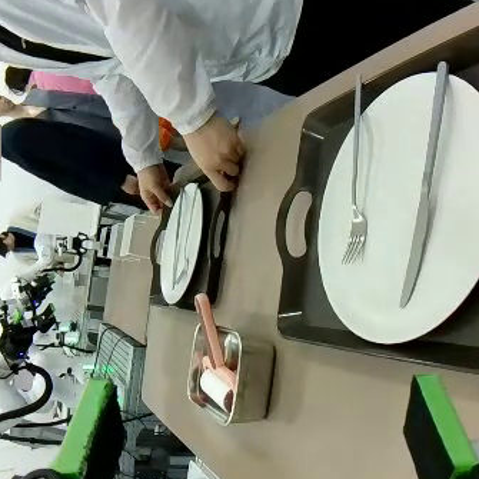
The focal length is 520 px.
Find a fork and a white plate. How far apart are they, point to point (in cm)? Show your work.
Fork: at (361, 225), depth ≈ 53.5 cm
White plate: at (185, 215), depth ≈ 111.3 cm
Offset in the image plane ≈ 28.8 cm
Depth offset = 111.3 - 53.5 = 57.8 cm
Distance = √(offset in the image plane² + depth offset²) = √(28.8² + 57.8²) = 64.6 cm
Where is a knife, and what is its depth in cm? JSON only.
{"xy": [421, 232], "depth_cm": 44.8}
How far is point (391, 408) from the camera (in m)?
0.47
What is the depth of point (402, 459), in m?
0.44
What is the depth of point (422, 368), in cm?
44.0
